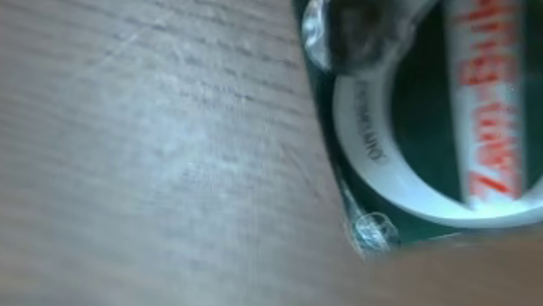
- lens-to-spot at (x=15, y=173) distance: 15 cm
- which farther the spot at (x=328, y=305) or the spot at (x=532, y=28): the spot at (x=328, y=305)
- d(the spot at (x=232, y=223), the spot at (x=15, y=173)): 6 cm
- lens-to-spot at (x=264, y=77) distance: 13 cm
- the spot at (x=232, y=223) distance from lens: 15 cm
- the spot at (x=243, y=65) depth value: 12 cm
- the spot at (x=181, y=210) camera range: 15 cm
